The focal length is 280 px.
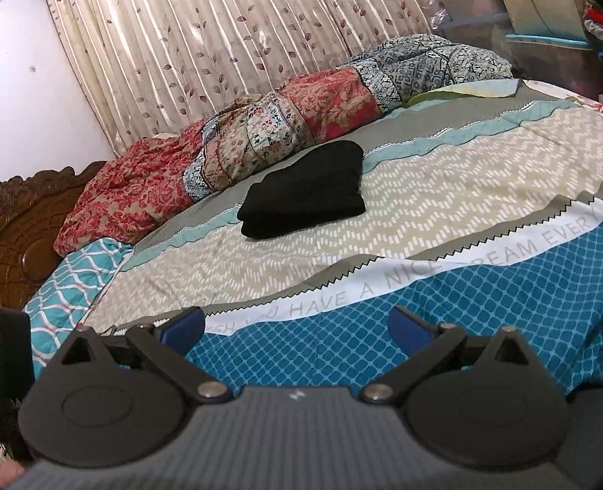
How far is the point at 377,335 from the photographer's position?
0.752 ft

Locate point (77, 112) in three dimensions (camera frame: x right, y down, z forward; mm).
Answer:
(-1291, -768, 1185)

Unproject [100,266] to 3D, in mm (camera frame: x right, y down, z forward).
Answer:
(-635, 84, 772)

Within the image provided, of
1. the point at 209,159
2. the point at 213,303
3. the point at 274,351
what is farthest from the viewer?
the point at 209,159

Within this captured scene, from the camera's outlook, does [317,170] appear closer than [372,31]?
Yes

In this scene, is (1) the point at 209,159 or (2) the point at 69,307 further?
(1) the point at 209,159

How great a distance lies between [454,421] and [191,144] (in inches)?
47.54

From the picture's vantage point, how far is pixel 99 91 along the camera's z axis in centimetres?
123.4

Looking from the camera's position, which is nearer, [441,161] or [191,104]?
[441,161]

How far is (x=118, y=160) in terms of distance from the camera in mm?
1190

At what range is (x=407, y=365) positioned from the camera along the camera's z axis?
6.5cm

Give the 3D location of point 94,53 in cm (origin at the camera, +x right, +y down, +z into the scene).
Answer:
(-121.0, -114.2, 109.8)

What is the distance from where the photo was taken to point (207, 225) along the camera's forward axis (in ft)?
2.257

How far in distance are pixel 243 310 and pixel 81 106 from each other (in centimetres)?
176.1

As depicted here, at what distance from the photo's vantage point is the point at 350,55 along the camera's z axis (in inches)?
46.87

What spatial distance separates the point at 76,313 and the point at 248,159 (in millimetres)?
688

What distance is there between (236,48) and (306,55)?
35.5 centimetres

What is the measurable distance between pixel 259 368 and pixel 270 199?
292mm

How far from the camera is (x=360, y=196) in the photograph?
16.86 inches

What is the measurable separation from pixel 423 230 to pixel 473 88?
60.6 centimetres

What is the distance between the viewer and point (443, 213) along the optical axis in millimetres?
307

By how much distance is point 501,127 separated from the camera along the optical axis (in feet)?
1.314

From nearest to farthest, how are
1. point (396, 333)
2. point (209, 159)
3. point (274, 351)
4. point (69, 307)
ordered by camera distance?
1. point (396, 333)
2. point (274, 351)
3. point (69, 307)
4. point (209, 159)
